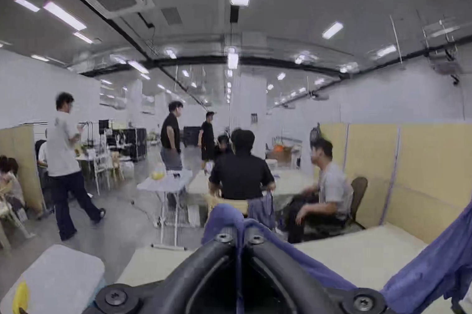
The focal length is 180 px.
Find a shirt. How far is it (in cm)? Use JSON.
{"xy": [240, 175], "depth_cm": 140.4}
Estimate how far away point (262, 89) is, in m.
6.557
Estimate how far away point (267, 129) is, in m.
6.742
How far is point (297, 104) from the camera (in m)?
7.545
